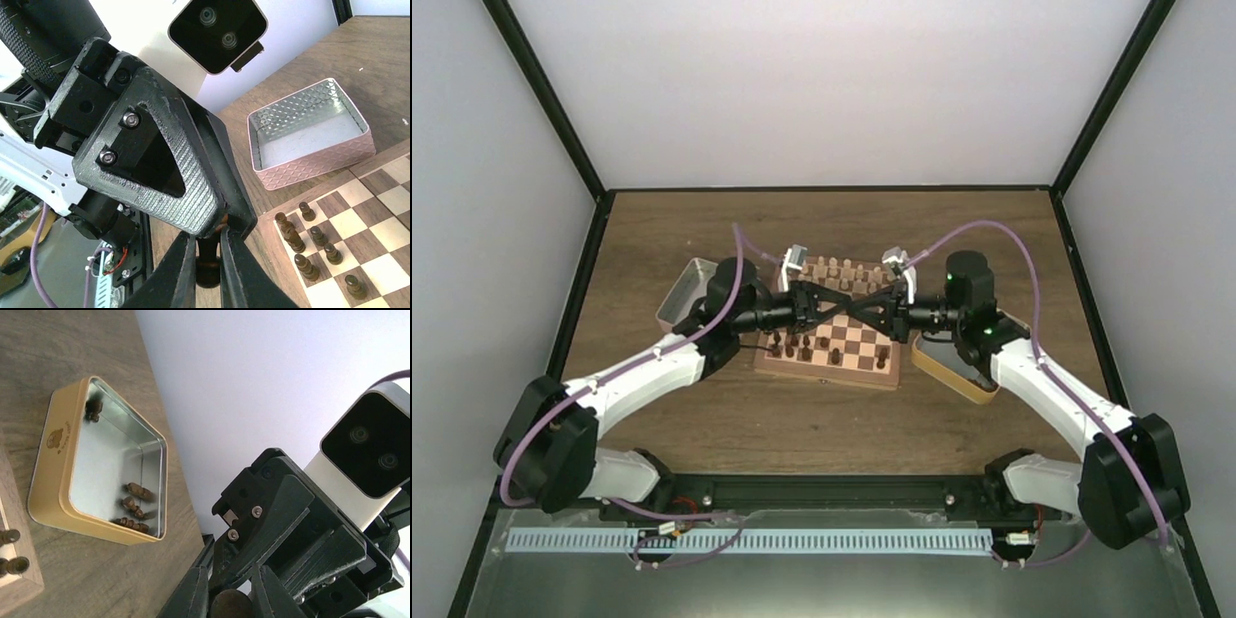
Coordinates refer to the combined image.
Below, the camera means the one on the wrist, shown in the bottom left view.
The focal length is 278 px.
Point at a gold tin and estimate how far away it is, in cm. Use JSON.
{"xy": [49, 459], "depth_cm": 30.0}
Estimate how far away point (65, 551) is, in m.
0.32
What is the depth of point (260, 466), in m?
0.17
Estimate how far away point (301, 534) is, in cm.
15.5
